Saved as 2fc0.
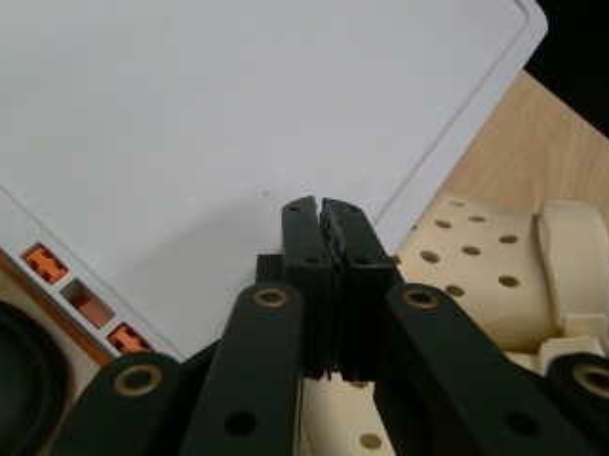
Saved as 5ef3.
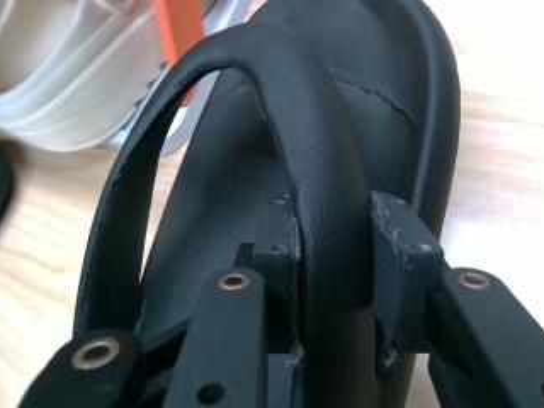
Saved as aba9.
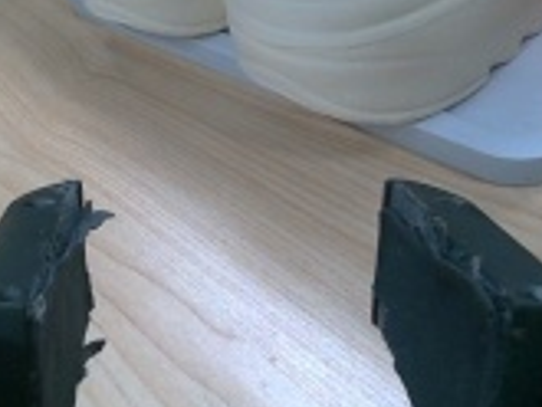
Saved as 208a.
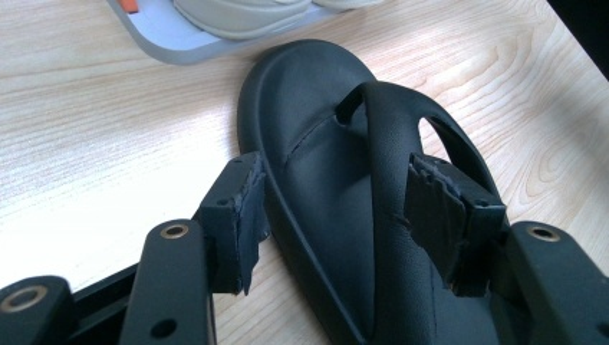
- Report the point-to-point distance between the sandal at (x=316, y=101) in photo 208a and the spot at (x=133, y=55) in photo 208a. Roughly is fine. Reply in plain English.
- Around 11 cm, point to point.
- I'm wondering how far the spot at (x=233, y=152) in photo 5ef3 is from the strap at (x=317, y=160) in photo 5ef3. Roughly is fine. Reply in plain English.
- Around 9 cm.
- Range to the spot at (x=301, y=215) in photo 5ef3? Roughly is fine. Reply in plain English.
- Approximately 8 cm.
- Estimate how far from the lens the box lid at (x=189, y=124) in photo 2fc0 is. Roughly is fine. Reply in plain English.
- Roughly 12 cm.
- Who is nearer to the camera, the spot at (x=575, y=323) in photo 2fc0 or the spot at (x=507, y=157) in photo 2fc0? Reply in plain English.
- The spot at (x=575, y=323) in photo 2fc0, by the look of it.
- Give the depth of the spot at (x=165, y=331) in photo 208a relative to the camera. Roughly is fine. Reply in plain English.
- 5 cm or so.
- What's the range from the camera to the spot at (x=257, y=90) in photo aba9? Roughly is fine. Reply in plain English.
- Approximately 27 cm.
